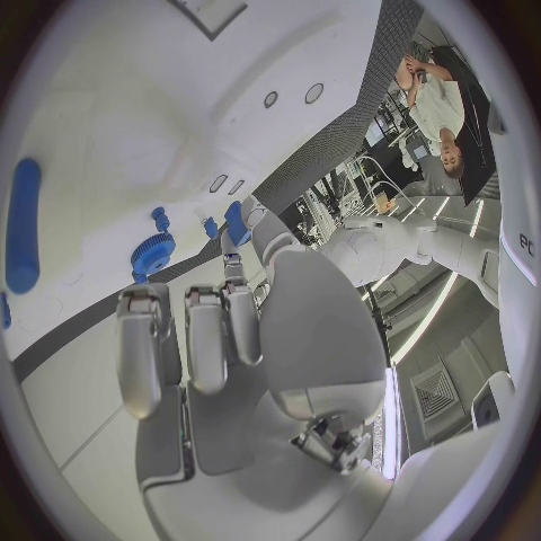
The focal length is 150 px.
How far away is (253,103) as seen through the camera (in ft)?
0.28

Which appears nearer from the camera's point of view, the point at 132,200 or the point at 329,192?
the point at 132,200

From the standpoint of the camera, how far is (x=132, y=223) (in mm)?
107

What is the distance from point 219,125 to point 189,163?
35mm

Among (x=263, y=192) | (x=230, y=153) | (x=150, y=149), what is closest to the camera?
(x=150, y=149)

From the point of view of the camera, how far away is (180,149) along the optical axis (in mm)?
87

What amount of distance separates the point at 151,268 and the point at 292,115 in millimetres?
216

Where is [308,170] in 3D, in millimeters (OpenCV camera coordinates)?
(114, -211, 361)

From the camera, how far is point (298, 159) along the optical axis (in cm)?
26.1

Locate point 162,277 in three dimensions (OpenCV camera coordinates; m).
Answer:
(-0.236, 0.013, 0.306)

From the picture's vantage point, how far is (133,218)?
0.338 feet

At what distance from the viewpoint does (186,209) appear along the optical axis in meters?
0.16

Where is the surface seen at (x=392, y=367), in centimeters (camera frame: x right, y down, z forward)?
(52.4, 32.0, 44.6)

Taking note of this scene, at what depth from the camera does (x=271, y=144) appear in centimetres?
15.2

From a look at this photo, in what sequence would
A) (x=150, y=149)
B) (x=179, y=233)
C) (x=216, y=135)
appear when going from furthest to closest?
1. (x=179, y=233)
2. (x=216, y=135)
3. (x=150, y=149)

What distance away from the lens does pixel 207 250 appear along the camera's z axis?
1.289 ft

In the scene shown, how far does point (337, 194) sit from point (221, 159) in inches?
27.67

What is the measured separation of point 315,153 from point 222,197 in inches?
8.88

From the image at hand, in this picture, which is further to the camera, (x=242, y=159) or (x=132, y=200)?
(x=242, y=159)

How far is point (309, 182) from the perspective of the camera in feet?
1.54

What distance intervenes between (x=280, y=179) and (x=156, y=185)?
0.833 ft

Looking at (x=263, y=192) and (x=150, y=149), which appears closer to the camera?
(x=150, y=149)

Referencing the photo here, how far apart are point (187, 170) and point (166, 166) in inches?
0.81
